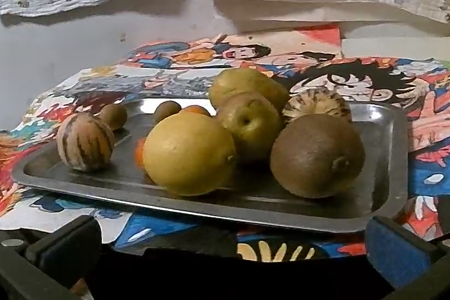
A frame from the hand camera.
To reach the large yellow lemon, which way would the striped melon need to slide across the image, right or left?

right

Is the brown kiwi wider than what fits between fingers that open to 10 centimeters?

nope

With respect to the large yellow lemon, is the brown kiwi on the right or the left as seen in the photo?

right

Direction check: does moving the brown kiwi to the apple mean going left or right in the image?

left

